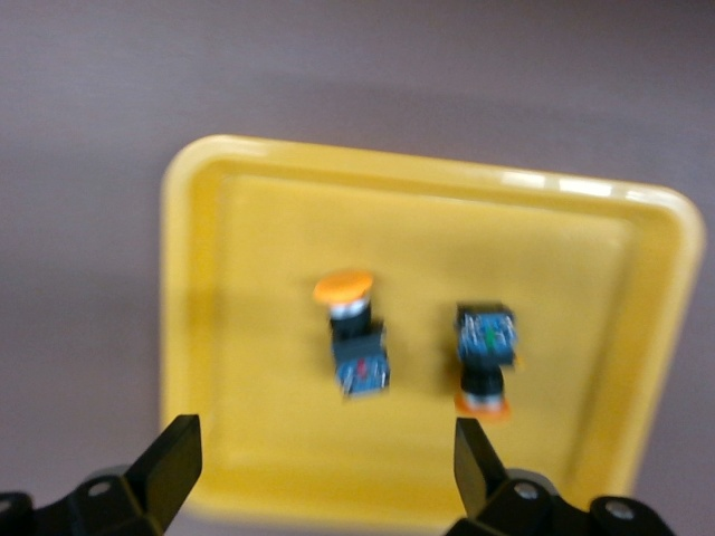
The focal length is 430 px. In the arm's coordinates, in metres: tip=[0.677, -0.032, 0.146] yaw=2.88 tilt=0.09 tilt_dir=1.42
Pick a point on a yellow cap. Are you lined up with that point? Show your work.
Yellow cap: pixel (341, 287)
Where the gripper would land: (339, 321)
Error right in the picture: about 0.001 m
Error up in the picture: about 0.023 m
Picture right, in the arm's axes = (cos(yaw), sin(yaw)) = (cos(2.88), sin(2.88)) = (-0.966, 0.259)
Picture up, in the arm's axes = (-sin(yaw), cos(yaw)) = (-0.259, -0.966)
Move = error right * picture right + error up * picture up = 0.001 * (-0.966, 0.259) + 0.023 * (-0.259, -0.966) = (-0.007, -0.022) m
Goal = tip + move = (0.677, -0.032) + (-0.007, -0.022) = (0.670, -0.054) m
Distance to move = sqrt((-0.007)^2 + (-0.022)^2) = 0.023 m
Lined up (within 0.02 m)? 0.023 >= 0.02, so no
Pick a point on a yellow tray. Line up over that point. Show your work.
Yellow tray: pixel (592, 259)
Where the gripper would land: (339, 321)
Error right in the picture: about 0.177 m
Error up in the picture: about 0.034 m
Picture right, in the arm's axes = (cos(yaw), sin(yaw)) = (cos(2.88), sin(2.88)) = (-0.966, 0.259)
Picture up, in the arm's axes = (-sin(yaw), cos(yaw)) = (-0.259, -0.966)
Move = error right * picture right + error up * picture up = 0.177 * (-0.966, 0.259) + 0.034 * (-0.259, -0.966) = (-0.180, 0.013) m
Goal = tip + move = (0.677, -0.032) + (-0.180, 0.013) = (0.497, -0.019) m
Distance to move = sqrt((-0.180)^2 + 0.013^2) = 0.180 m
Lined up to begin with (within 0.02 m)? 0.180 >= 0.02, so no
